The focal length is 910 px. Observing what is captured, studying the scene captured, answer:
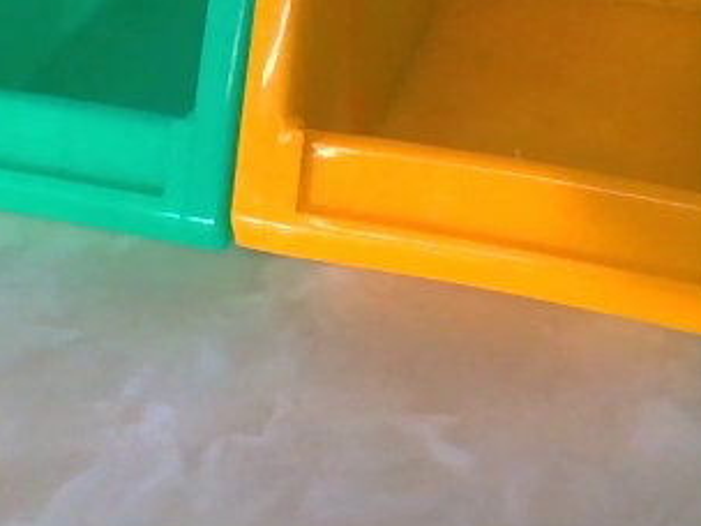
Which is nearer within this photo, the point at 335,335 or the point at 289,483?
the point at 289,483

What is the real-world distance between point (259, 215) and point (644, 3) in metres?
0.183

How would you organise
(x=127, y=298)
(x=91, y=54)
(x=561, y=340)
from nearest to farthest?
(x=561, y=340) < (x=127, y=298) < (x=91, y=54)

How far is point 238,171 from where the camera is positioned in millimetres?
205

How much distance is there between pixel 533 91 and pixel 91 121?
136mm

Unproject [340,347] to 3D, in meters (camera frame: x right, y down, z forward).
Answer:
(-0.002, 0.020, 0.221)

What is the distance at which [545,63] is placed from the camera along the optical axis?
0.291 m

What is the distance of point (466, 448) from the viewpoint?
19.8 centimetres

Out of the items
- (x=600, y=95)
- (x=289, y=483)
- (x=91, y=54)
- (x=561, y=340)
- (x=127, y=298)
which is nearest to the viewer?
(x=289, y=483)

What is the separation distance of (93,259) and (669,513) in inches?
6.25

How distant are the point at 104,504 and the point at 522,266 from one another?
10.2cm

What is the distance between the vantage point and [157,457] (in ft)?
0.670

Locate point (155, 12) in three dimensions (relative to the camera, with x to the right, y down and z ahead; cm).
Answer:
(-6.8, -8.9, 32.7)

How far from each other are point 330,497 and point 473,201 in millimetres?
69

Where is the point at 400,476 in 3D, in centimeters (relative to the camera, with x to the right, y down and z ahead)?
(1.1, 4.6, 19.5)

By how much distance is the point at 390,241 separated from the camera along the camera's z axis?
197mm

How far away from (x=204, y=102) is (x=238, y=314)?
0.055 m

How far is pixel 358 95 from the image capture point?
0.246 m

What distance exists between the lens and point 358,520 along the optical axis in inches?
7.45

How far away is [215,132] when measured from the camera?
205 mm

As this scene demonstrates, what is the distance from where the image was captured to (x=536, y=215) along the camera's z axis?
189 millimetres

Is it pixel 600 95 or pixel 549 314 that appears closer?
pixel 549 314

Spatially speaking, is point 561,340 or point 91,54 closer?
point 561,340
